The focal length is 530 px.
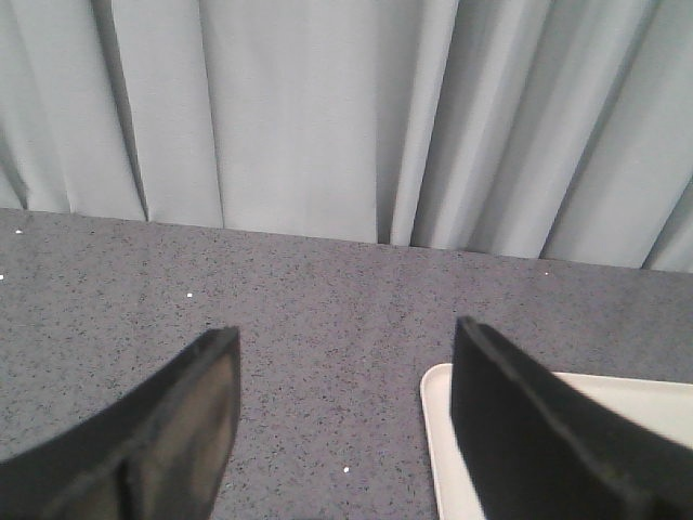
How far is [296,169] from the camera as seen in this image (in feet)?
2.01

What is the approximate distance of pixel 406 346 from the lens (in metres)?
0.53

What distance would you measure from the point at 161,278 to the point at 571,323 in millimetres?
449

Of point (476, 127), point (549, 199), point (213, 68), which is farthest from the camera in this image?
point (549, 199)

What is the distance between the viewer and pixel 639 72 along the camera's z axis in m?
0.59

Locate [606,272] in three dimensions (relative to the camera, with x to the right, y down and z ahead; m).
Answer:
(0.329, 0.046, 0.679)

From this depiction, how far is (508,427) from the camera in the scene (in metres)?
0.09

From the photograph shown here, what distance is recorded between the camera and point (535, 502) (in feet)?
0.27

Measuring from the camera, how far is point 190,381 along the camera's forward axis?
89mm

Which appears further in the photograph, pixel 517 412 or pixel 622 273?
pixel 622 273

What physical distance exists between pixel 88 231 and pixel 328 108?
1.020 ft

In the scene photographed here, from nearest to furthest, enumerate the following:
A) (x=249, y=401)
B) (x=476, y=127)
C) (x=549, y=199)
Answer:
(x=249, y=401)
(x=476, y=127)
(x=549, y=199)

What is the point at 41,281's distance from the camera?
1.781ft

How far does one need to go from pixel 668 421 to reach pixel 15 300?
0.63 metres

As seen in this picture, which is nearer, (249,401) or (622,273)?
(249,401)

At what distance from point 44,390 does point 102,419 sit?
43.8 centimetres

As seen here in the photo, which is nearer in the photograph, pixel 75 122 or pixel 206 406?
pixel 206 406

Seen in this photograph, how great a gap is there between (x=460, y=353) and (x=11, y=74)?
595mm

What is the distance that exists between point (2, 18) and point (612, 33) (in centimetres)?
59.1

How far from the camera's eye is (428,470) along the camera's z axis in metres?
0.43

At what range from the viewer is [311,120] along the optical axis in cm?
57.2

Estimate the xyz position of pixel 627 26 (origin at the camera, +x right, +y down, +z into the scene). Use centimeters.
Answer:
(27.5, -20.6, 52.6)

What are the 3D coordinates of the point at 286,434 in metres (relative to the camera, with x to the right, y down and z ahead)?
(-0.050, 0.163, 0.437)
